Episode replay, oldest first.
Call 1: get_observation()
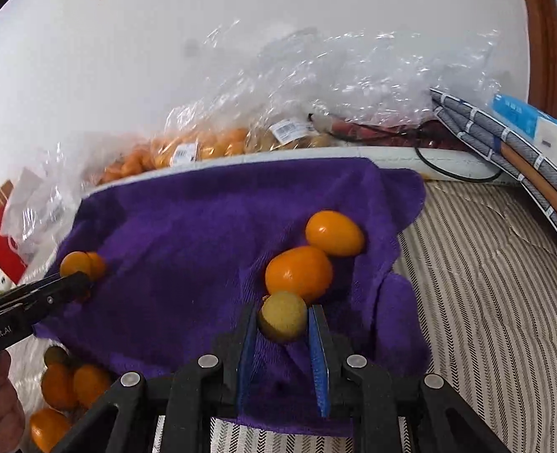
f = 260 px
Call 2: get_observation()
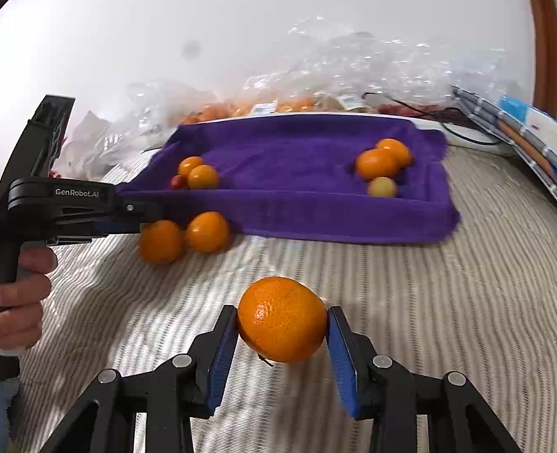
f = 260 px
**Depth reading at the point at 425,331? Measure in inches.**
5.0 inches.

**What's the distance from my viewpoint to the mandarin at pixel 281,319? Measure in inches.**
3.9 inches.

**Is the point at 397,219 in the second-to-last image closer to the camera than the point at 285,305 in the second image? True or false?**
False.

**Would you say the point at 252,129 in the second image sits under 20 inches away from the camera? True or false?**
True.

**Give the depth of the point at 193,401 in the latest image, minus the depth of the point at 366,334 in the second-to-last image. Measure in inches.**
-2.4 inches.

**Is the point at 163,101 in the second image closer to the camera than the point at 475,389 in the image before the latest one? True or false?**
False.

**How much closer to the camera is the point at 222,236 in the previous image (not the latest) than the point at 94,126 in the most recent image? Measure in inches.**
10.2 inches.

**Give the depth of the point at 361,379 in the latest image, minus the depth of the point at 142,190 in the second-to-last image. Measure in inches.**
-8.9 inches.

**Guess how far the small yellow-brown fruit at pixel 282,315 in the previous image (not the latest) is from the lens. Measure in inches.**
4.5 inches.

